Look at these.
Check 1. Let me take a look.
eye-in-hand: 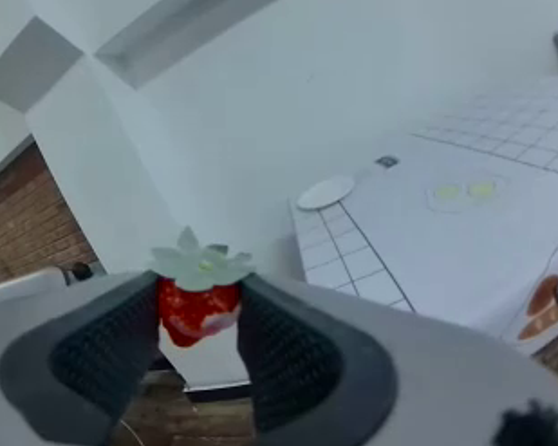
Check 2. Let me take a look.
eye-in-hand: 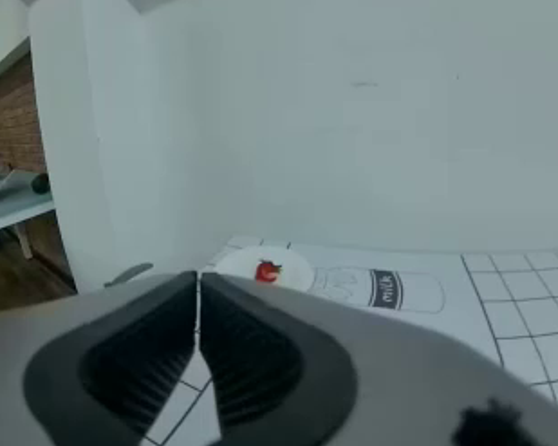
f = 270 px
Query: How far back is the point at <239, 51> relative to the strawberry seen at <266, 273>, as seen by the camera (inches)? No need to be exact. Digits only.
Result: 4
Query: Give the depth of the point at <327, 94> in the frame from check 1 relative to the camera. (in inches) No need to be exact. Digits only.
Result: 32
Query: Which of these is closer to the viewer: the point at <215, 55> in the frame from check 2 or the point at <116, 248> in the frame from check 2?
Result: point at <215, 55> in the frame from check 2
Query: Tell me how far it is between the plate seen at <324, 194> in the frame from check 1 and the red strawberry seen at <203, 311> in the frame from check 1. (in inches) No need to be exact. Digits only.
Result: 25
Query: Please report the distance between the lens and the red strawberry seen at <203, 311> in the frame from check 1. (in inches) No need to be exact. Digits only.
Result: 4
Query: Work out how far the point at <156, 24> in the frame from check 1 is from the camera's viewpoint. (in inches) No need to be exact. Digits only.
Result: 27
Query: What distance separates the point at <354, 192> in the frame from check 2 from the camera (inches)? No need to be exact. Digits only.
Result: 23
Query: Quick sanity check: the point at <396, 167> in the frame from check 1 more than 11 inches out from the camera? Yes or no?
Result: Yes
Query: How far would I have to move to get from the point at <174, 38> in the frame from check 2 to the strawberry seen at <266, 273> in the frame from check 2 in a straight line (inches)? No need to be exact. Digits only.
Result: 24
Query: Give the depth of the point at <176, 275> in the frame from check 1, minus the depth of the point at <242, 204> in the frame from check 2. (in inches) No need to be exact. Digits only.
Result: -23
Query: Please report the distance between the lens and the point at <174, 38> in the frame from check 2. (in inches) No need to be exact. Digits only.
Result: 22
